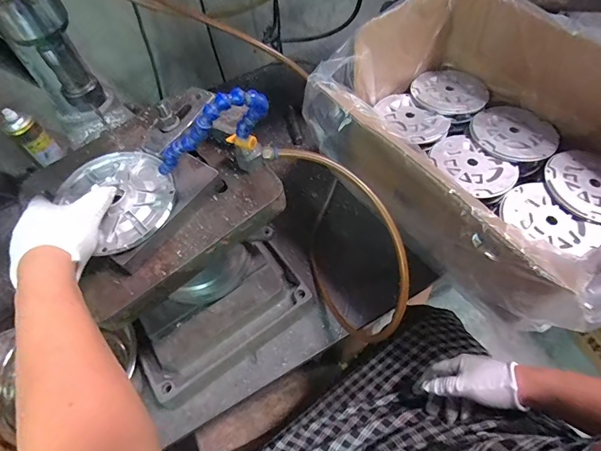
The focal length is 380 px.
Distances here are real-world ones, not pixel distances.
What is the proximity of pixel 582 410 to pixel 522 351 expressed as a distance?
93.6 centimetres

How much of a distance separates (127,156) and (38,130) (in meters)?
0.505

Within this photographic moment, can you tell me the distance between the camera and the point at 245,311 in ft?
2.085

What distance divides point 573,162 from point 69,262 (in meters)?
0.700

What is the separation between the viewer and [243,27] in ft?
3.936

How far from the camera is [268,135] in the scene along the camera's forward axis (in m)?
0.980

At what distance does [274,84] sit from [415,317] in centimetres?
73.1

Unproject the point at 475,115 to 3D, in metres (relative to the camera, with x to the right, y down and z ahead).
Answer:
(0.309, -0.194, 0.670)

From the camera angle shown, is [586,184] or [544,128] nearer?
[586,184]

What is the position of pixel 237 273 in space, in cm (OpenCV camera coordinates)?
(-11.1, 8.4, 66.4)

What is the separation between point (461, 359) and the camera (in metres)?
0.515

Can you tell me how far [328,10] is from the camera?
1260 mm

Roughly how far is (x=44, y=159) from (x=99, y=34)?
0.390 metres

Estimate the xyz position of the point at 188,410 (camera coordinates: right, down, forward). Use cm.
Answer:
(-18.6, 30.8, 63.2)

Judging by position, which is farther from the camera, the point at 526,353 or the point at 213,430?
the point at 526,353

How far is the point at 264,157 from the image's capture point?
474 millimetres

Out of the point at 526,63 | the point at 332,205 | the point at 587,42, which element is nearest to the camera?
the point at 587,42

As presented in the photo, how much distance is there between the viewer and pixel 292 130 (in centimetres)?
95.8

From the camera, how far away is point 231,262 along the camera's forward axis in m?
0.660

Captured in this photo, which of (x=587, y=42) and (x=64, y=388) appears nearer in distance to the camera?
(x=64, y=388)

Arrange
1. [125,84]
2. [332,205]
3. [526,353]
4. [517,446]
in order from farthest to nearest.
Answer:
[526,353] → [125,84] → [332,205] → [517,446]

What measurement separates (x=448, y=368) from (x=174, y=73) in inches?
42.03

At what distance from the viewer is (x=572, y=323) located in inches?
16.20
